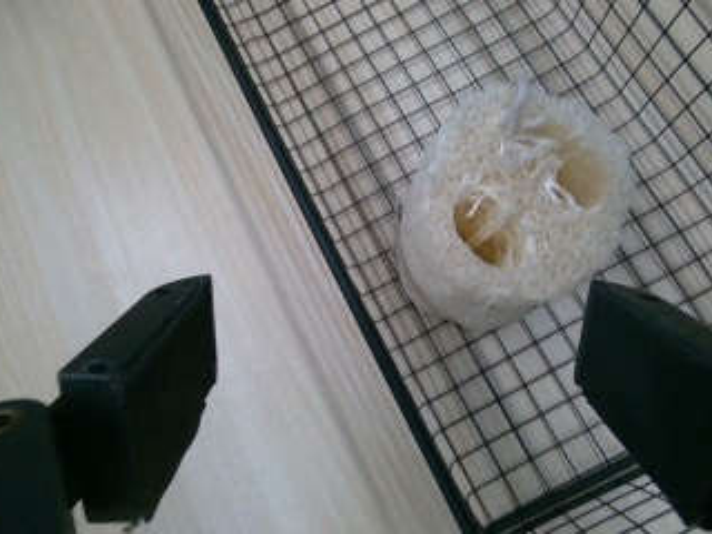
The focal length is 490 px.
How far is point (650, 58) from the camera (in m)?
0.219
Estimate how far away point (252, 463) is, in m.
0.207
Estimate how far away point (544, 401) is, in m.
0.199
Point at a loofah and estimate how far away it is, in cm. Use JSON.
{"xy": [515, 210], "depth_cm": 13.4}
